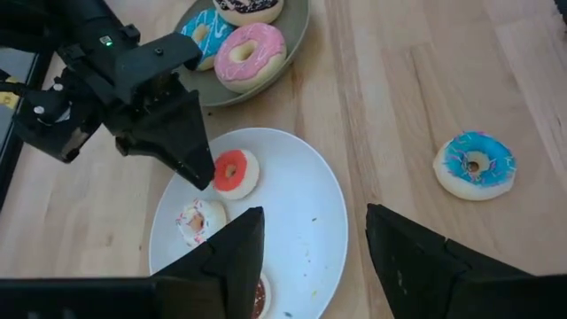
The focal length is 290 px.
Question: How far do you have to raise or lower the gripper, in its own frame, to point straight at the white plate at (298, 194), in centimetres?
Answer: 5.8 cm down.

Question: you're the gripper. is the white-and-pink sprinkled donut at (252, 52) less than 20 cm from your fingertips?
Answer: No.

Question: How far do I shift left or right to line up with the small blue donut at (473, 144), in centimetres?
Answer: 12.4 cm to the right.

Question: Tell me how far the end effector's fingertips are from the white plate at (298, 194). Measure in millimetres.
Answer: 146 mm.

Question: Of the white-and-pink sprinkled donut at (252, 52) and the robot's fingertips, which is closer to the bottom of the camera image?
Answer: The robot's fingertips.

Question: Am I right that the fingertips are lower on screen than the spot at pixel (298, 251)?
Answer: No.

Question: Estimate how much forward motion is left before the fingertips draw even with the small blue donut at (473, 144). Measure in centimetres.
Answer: 10.0 cm.

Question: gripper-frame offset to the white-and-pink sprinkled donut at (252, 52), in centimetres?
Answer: 4.6 cm to the left; 6.1 cm up; 22.7 cm forward.

